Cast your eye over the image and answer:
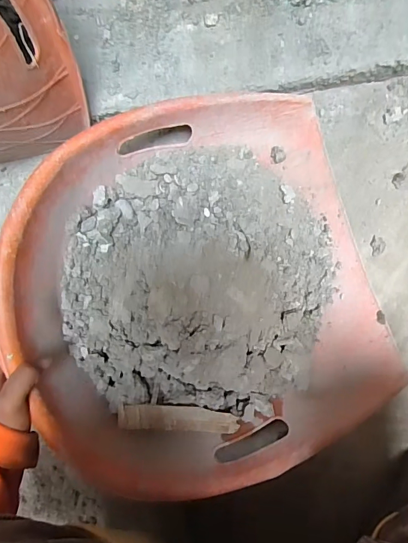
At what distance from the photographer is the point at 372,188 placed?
0.53 meters

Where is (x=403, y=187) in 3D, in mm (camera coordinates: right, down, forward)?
(260, -110, 532)

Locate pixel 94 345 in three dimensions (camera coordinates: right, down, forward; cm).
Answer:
(-13.1, 8.9, 48.1)

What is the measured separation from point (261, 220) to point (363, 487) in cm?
38.5

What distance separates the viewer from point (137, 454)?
1.498 ft

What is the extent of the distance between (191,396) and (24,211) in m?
0.27

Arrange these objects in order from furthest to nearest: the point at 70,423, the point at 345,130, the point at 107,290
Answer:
the point at 345,130
the point at 107,290
the point at 70,423

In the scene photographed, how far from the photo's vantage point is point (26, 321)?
1.405 feet

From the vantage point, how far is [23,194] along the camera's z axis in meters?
0.41

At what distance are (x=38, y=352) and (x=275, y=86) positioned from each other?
1.356ft

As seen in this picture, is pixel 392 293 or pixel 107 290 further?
pixel 392 293

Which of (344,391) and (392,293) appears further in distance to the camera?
(392,293)

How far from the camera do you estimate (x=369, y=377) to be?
0.47 meters

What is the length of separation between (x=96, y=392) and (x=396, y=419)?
39.3 centimetres

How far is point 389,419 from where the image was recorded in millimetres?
539

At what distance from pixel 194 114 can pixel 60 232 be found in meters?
0.21

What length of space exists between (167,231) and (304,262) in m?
0.18

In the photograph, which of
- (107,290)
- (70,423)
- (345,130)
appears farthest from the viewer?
(345,130)

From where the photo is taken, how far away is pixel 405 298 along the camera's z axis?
537 mm

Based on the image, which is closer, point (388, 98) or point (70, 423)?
point (70, 423)

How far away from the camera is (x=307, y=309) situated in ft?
1.66

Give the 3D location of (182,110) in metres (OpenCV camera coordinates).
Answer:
(-0.024, -0.179, 0.453)

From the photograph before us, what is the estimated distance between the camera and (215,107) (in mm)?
466
